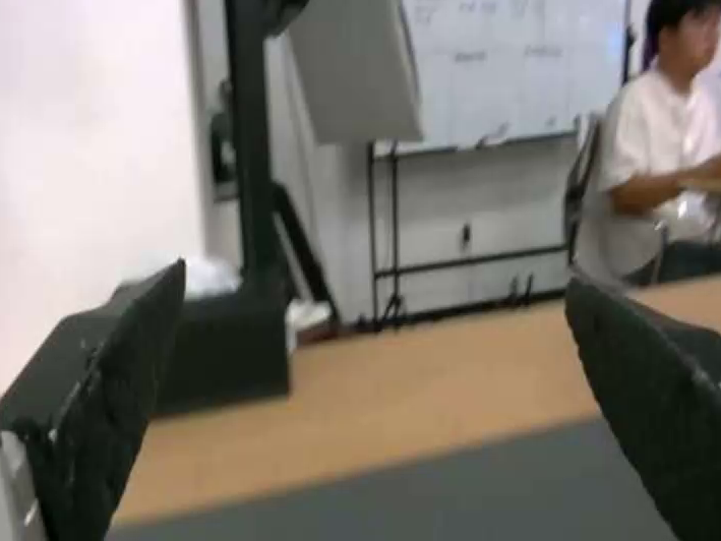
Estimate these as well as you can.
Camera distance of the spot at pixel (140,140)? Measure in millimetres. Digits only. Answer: 625
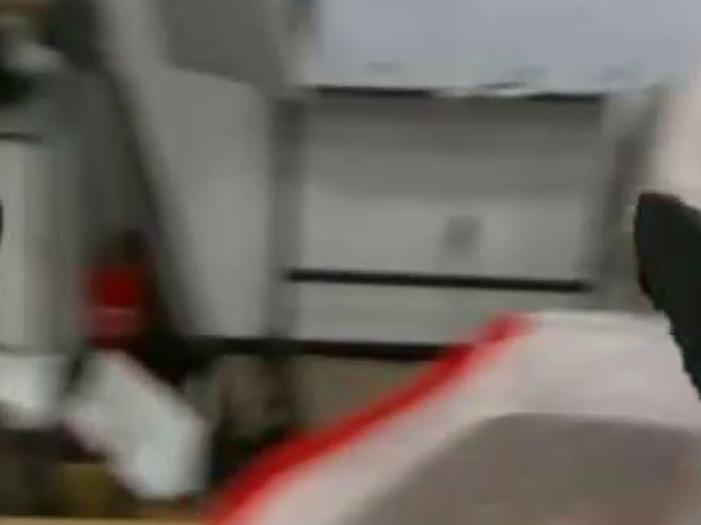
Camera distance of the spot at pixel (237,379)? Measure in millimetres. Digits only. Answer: 3009
